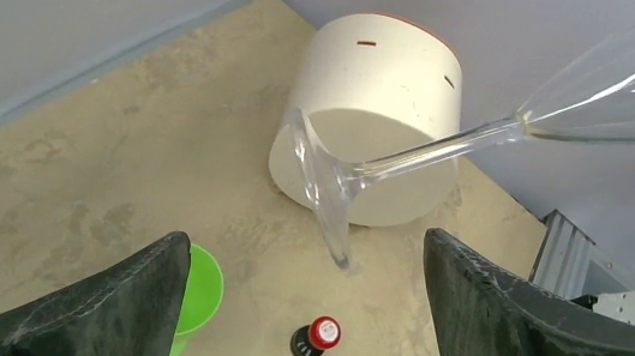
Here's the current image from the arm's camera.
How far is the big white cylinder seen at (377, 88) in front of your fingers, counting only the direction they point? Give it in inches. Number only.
12.7
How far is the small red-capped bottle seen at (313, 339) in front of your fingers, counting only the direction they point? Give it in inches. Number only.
4.8
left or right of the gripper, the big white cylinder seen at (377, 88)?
right
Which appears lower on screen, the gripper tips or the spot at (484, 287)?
the spot at (484, 287)
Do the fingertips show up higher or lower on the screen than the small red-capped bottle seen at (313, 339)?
higher
